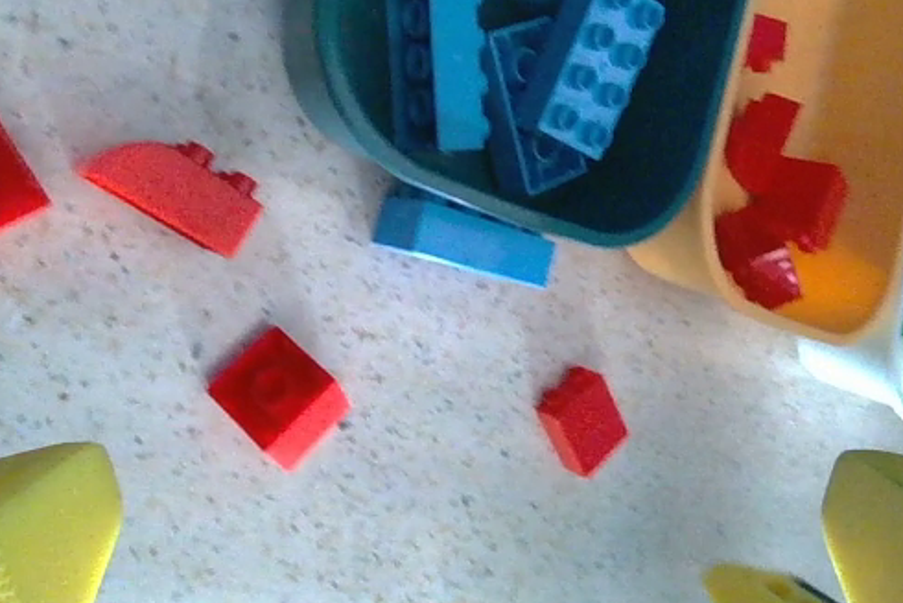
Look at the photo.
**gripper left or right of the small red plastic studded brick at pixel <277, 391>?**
right

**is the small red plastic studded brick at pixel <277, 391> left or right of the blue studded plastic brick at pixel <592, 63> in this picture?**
left

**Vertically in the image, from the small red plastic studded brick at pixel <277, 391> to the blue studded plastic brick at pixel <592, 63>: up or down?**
up

